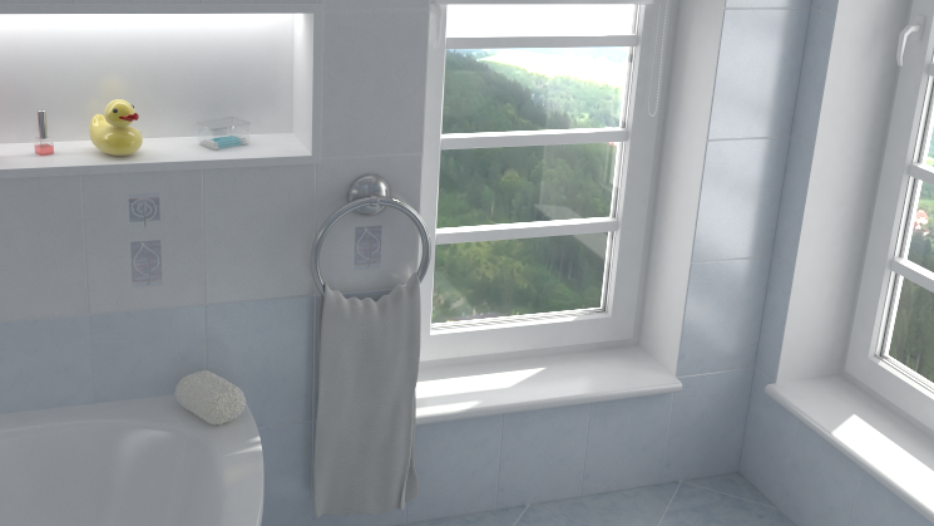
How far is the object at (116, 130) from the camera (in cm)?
241.1
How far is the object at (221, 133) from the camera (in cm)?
252.6
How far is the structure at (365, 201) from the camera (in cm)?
257.9
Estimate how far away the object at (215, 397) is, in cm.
248.6
